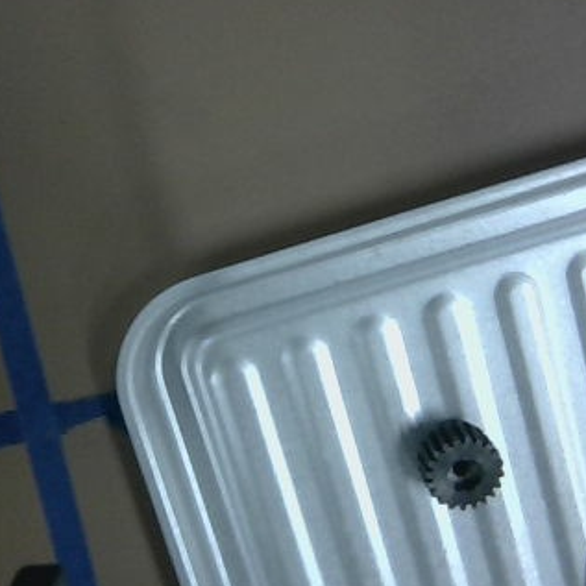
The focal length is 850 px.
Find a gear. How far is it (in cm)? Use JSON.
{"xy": [461, 464], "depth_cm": 23.0}
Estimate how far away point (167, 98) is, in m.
0.222
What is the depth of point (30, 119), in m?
0.222
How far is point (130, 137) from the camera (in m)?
0.223
